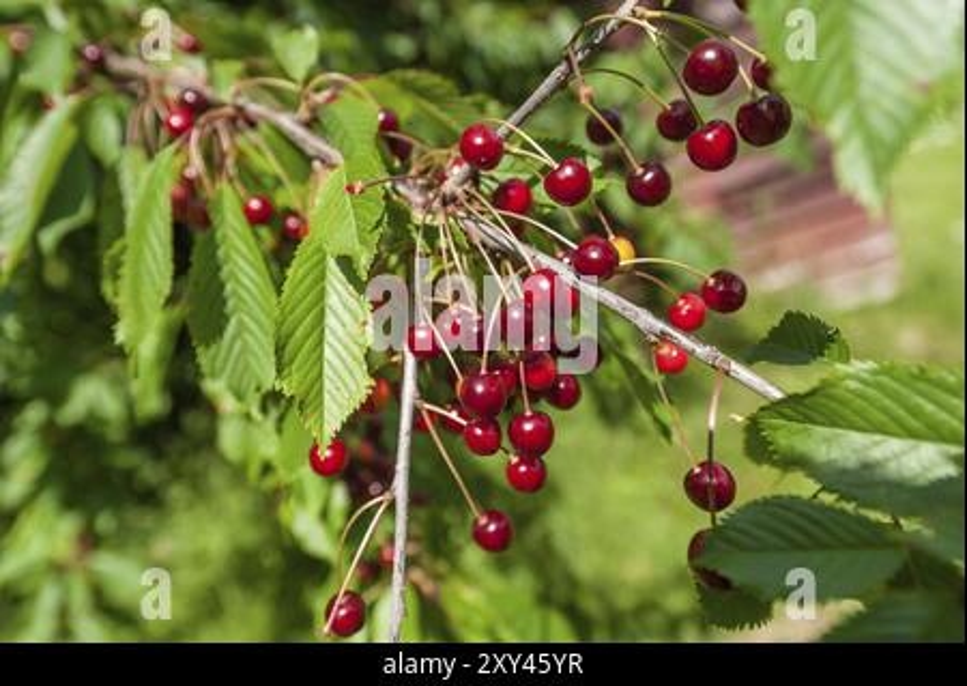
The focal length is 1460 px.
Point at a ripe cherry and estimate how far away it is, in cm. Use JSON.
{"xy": [710, 67], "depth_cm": 45.0}
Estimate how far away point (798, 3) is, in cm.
35.5
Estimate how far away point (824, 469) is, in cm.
41.1
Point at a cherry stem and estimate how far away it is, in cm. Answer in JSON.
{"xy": [450, 463], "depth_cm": 48.8}
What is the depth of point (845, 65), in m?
0.345
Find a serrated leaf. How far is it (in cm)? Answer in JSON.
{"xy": [323, 332], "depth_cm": 49.8}
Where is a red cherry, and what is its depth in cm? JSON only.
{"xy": [699, 570], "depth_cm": 46.4}
